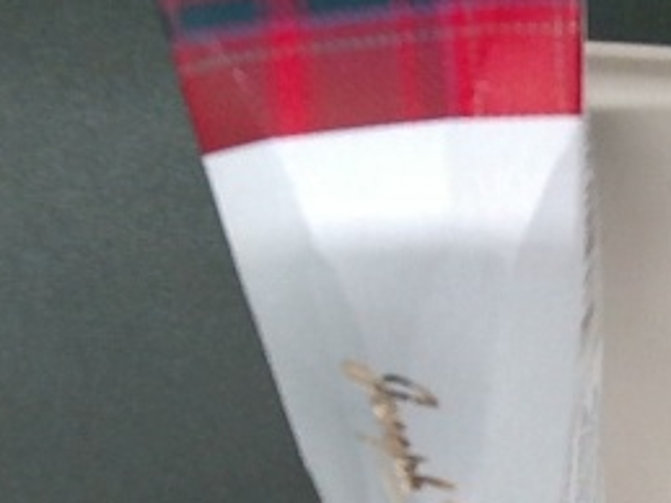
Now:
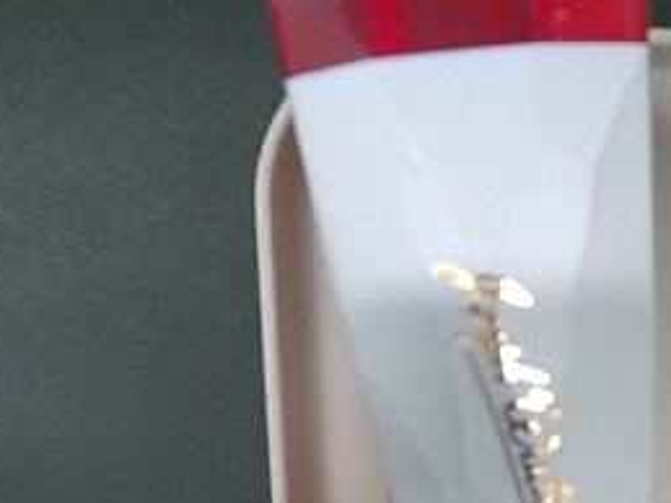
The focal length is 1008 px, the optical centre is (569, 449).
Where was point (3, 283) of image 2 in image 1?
[183, 237]
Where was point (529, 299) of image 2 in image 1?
moved
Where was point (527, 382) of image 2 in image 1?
moved
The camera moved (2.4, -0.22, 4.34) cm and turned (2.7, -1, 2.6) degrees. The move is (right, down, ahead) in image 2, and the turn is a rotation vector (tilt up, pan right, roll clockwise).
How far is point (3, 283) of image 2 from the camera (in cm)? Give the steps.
Match in image 1: (183, 237)
Lens distortion: small
Without the rotation = (183, 237) rotated by (-2.7, 1, -2.6) degrees = (198, 304)
Disparity in x = 198 - 3 = 195 px
Pixels from centre = 198 - 569 = -371 px
Depth = (focal length × move right - pixels from centre × move ahead) / disparity = (1008 × 2.4 - (-371) × 4.34) / 195 = (2419.2 - (-1610.14)) / 195 = 4029.34 / 195 = 20.7 cm
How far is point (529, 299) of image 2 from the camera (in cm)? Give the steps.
Match in image 1: it moved, so can't triangulate
Estimated depth ≈ 11.3 cm
